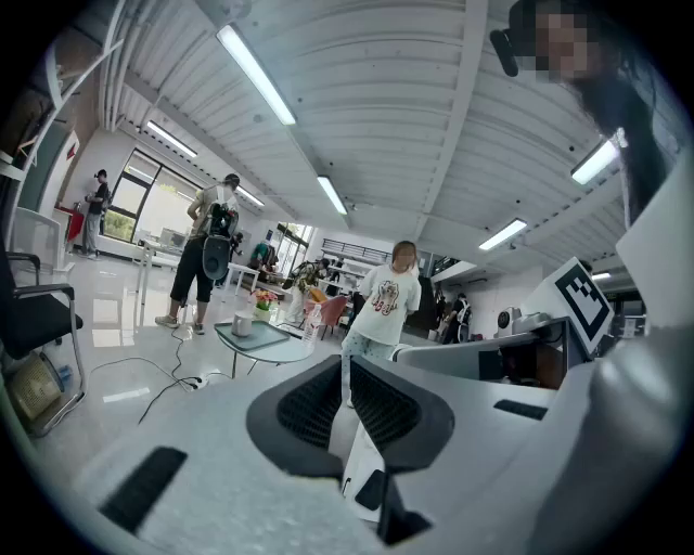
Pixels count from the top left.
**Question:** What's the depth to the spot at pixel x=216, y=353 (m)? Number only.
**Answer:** 1.28

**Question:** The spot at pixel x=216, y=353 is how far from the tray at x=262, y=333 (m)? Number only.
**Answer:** 1.11

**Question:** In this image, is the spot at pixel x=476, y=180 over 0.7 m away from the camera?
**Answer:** Yes.

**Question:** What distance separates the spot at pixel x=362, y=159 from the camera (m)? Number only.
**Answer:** 2.13

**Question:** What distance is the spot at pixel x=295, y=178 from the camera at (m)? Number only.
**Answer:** 3.03

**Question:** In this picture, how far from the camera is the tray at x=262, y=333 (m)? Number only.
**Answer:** 0.76

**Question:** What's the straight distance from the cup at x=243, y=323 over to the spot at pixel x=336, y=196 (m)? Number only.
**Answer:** 2.67

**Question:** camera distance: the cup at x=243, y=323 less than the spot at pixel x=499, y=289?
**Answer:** Yes.

